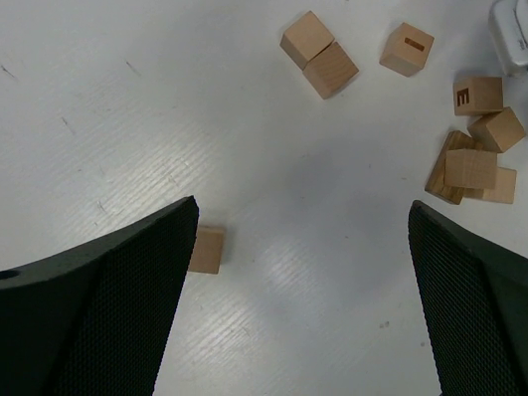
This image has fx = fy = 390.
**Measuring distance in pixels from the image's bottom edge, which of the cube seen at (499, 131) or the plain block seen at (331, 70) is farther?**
the plain block

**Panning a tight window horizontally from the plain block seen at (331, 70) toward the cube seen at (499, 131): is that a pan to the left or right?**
right

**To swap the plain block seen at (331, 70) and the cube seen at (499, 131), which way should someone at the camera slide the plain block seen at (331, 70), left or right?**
right

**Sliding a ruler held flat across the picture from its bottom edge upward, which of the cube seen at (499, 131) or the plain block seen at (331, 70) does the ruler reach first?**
the cube

